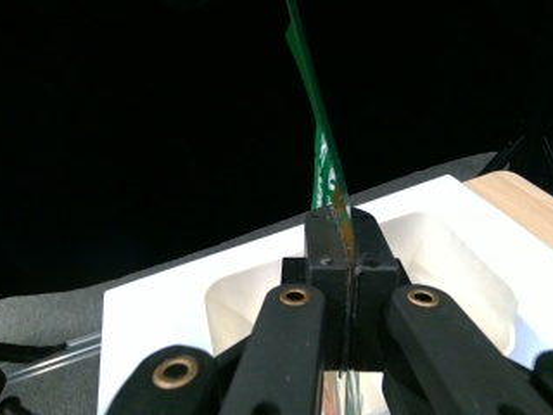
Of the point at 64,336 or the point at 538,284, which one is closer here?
the point at 538,284

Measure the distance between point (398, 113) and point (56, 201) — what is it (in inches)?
39.46

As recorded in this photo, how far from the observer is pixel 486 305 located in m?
0.309

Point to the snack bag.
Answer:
(325, 146)

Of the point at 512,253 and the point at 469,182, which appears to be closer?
the point at 512,253

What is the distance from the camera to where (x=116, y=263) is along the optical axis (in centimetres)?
120.6

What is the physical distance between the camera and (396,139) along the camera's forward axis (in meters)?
1.169

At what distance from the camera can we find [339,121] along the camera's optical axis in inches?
43.49

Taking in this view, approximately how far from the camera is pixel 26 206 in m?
1.045

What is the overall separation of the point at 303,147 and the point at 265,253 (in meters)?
0.602

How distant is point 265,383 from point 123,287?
47.6 centimetres

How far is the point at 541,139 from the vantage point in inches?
49.11

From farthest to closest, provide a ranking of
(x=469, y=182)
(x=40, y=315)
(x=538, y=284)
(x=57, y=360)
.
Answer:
(x=40, y=315)
(x=57, y=360)
(x=469, y=182)
(x=538, y=284)

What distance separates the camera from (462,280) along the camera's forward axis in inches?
13.25

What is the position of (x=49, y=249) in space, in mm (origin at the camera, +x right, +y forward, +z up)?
(-672, 1146, -126)

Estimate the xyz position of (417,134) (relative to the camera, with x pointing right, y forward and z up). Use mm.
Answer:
(449, 1169, 234)

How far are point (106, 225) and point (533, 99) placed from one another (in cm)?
139.3

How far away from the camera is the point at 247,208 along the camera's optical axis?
1133 mm
